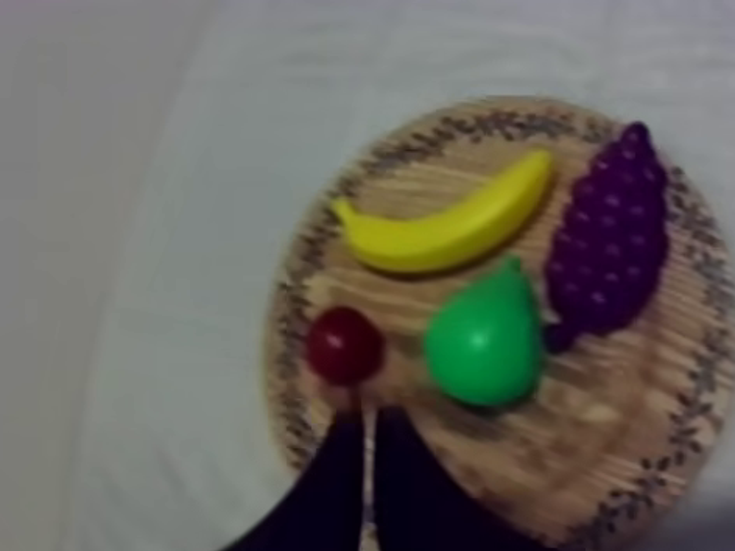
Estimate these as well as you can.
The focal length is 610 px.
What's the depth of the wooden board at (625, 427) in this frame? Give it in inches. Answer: 12.9
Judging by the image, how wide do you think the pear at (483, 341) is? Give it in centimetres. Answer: 7.2
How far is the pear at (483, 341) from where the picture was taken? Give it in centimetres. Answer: 32.1
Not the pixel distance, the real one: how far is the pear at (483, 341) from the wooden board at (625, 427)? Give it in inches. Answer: 4.1
